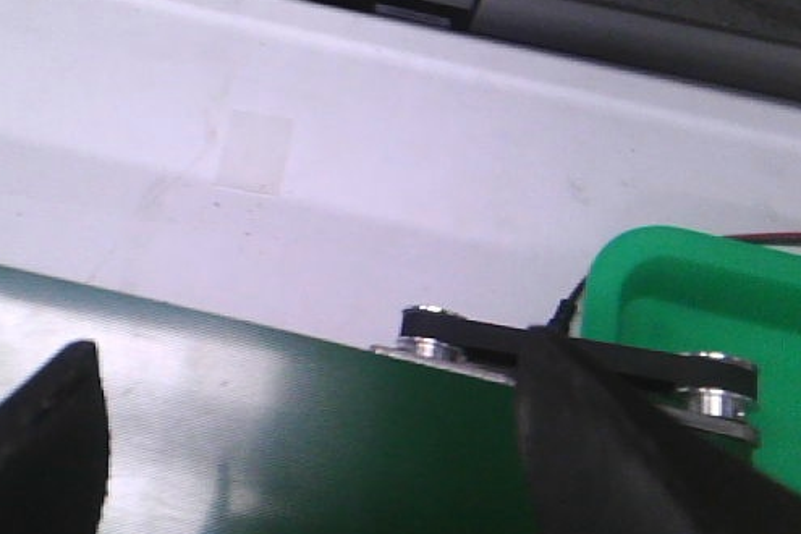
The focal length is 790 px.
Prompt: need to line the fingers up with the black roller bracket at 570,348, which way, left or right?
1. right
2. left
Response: 1. right

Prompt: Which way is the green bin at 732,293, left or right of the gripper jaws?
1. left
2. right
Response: 2. right

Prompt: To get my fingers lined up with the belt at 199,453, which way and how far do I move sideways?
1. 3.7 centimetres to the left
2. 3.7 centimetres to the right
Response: 1. 3.7 centimetres to the left

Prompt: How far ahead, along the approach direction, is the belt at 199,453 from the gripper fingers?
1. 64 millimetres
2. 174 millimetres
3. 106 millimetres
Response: 3. 106 millimetres

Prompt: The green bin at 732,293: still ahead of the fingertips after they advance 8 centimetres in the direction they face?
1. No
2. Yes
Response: 2. Yes

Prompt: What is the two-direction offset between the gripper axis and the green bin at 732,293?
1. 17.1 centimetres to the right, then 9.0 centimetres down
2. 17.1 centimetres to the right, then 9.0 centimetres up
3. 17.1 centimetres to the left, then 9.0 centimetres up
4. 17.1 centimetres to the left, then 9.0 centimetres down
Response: 1. 17.1 centimetres to the right, then 9.0 centimetres down

